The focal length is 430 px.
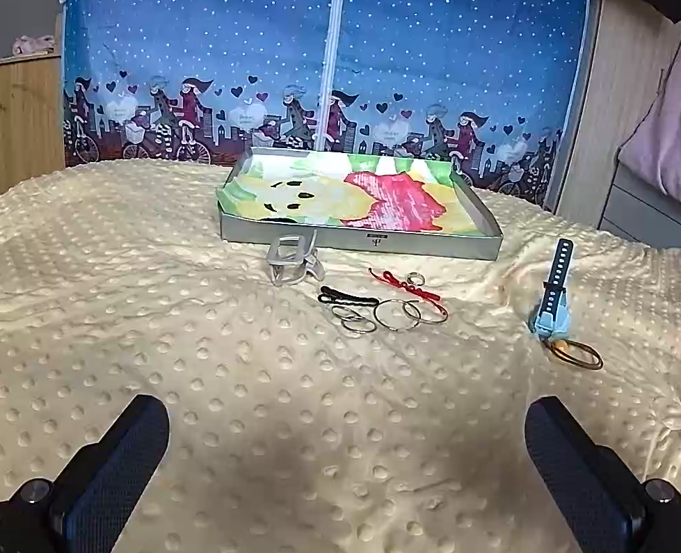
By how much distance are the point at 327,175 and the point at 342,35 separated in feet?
1.79

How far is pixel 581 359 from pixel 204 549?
0.38m

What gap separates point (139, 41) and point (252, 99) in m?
0.37

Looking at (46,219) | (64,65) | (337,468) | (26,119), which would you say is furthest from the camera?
(26,119)

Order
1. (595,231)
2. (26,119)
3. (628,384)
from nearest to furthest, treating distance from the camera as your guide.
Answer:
1. (628,384)
2. (595,231)
3. (26,119)

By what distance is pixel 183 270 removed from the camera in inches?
15.59

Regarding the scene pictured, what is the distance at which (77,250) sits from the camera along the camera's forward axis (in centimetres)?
41.1

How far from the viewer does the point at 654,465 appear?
0.859 ft

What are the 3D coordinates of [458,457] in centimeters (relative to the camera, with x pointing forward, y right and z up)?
(26.6, 8.0, -12.3)

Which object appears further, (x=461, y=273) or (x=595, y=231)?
(x=595, y=231)

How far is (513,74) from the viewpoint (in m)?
1.04

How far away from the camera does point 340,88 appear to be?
3.410 ft

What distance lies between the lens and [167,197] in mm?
552

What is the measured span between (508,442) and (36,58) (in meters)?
1.64

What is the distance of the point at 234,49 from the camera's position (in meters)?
0.97

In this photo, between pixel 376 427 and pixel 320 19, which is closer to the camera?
pixel 376 427

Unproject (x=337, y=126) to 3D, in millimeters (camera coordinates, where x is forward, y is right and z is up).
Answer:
(1080, -10, 395)

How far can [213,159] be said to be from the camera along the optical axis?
110.6 centimetres

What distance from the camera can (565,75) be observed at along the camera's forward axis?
3.522 ft

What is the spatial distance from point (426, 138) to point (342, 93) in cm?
25.9

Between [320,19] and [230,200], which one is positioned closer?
[230,200]

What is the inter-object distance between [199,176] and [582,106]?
48.40 inches

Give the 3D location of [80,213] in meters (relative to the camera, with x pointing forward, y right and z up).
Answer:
(0.483, -0.341, 0.083)
